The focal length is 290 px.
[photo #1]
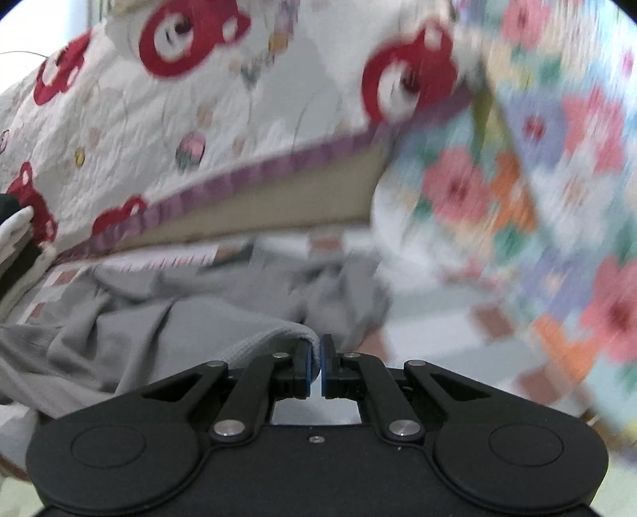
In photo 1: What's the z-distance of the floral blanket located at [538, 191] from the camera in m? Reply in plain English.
The floral blanket located at [538, 191] sits 0.391m from the camera.
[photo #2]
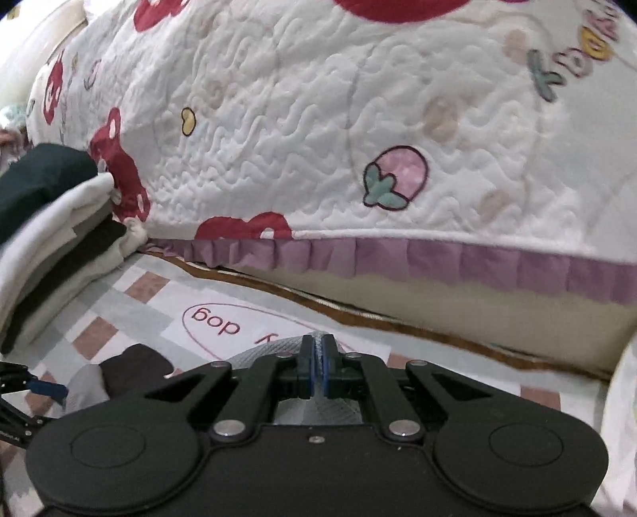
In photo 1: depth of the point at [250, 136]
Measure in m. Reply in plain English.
Seen from the camera, the point at [250, 136] lies at a depth of 0.512m.
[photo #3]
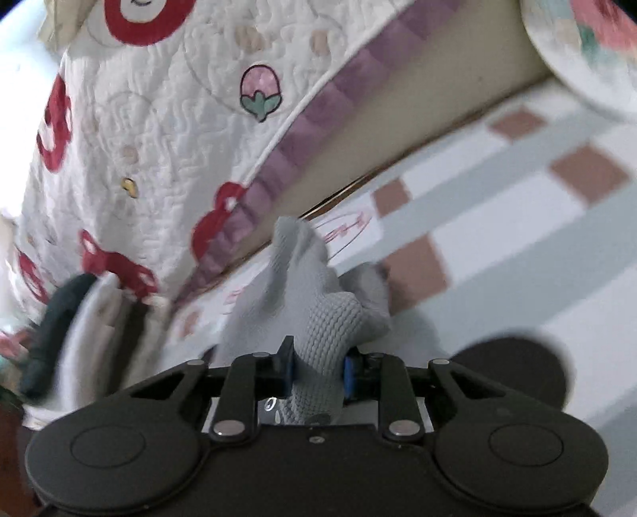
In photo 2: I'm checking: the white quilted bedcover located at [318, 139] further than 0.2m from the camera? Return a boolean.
true
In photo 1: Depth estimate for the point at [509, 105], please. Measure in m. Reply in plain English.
In camera coordinates, the point at [509, 105] has a depth of 0.401m.
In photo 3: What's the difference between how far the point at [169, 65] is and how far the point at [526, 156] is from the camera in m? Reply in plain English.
The offset in depth of the point at [169, 65] relative to the point at [526, 156] is 0.117m.
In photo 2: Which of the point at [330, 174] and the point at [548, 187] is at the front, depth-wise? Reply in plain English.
Of the point at [330, 174] and the point at [548, 187], the shallower in depth is the point at [548, 187].
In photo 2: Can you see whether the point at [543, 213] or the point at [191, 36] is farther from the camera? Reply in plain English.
Between the point at [543, 213] and the point at [191, 36], the more distant from the lens is the point at [191, 36].
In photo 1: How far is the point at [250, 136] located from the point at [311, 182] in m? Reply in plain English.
The distance separating the point at [250, 136] and the point at [311, 182] is roughly 0.155m.
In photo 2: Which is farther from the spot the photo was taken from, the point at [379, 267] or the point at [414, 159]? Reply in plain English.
Looking at the point at [379, 267] and the point at [414, 159], the one further back is the point at [379, 267].
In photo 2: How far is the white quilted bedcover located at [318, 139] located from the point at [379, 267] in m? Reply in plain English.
A string stretched from the white quilted bedcover located at [318, 139] to the point at [379, 267] would measure 0.157m.
